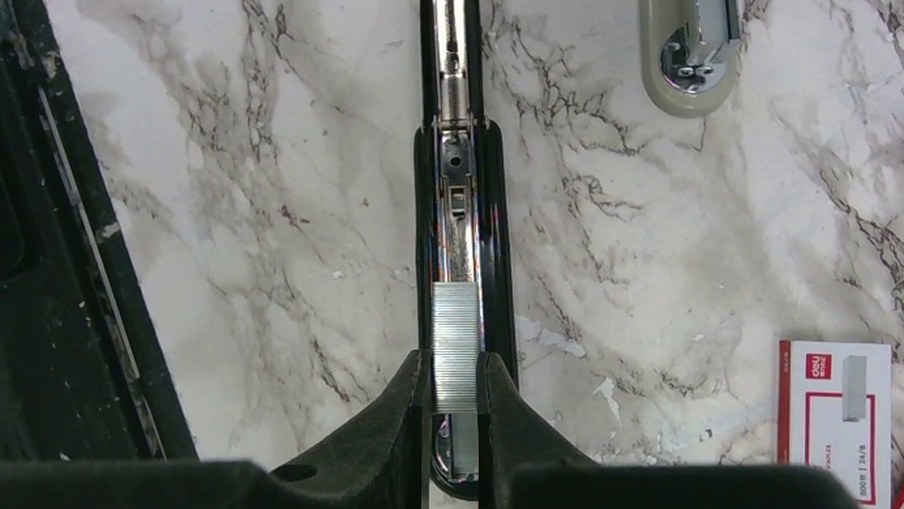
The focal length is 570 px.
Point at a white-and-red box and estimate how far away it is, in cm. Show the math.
Position in the image: (836, 373)
Opposite edges: (779, 428), (890, 431)
Apparent span = sqrt((890 - 779)^2 + (431 - 428)^2) = 111 px
Physical span ≈ 4.2 cm
Depth = focal length * physical span / apparent span = 570 * 4.2 / 111 = 21.6 cm
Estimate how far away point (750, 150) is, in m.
0.238
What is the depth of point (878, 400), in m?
0.220
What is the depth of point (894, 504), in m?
0.222
